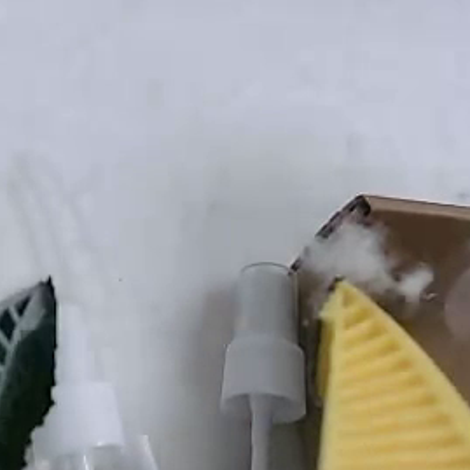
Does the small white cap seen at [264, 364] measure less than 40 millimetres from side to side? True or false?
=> True.
